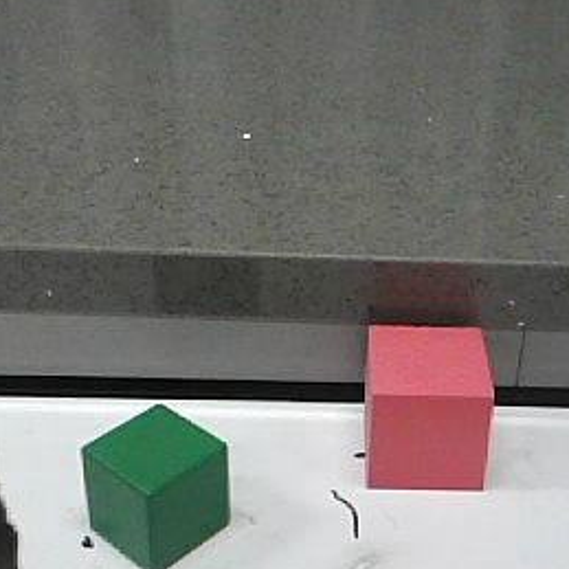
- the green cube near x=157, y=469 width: 7.4 cm.
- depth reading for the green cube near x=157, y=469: 47.4 cm.
